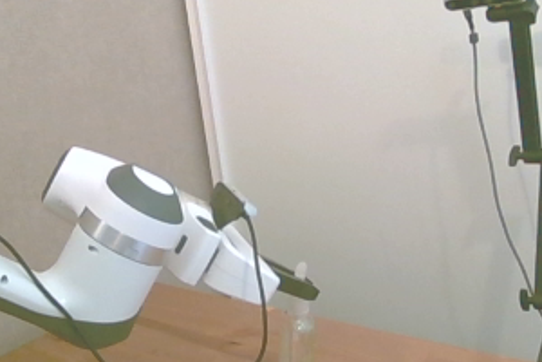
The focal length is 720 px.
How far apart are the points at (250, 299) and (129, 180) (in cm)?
19.0
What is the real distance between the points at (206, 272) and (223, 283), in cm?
2.2
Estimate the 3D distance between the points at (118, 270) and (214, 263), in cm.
12.0
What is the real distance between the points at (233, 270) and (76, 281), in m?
0.166
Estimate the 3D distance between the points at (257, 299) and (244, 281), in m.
0.026
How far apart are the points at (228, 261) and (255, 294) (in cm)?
4.7
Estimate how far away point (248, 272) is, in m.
0.762
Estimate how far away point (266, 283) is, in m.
0.770
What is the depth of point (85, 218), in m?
0.689
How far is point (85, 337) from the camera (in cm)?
68.1
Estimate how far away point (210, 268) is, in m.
0.765
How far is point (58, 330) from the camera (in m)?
0.672
